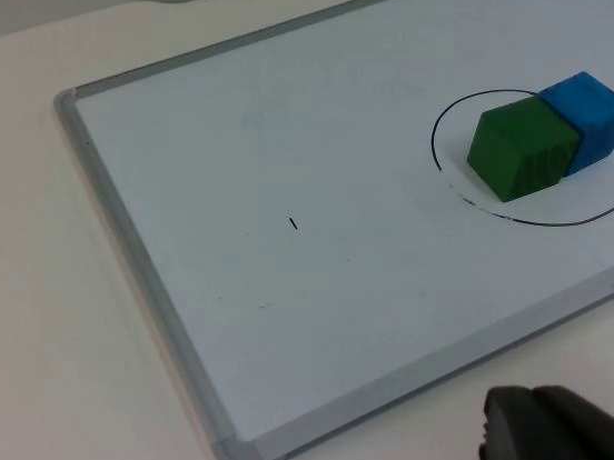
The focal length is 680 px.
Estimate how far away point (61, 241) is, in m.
0.51
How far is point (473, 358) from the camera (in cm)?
42.8
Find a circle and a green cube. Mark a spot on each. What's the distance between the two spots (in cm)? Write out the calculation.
Circle: pixel (573, 202), depth: about 50.4 cm
Green cube: pixel (523, 148), depth: about 47.2 cm
Gap across the image: about 6.0 cm
Depth gap = 50.4 - 47.2 = 3.2 cm
Straight-line distance = sqrt(gap across the image^2 + depth gap^2) = sqrt(6.0^2 + 3.2^2) = 6.8 cm
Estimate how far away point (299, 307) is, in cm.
45.6
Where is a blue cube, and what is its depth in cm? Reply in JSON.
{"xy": [581, 98], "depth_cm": 49.9}
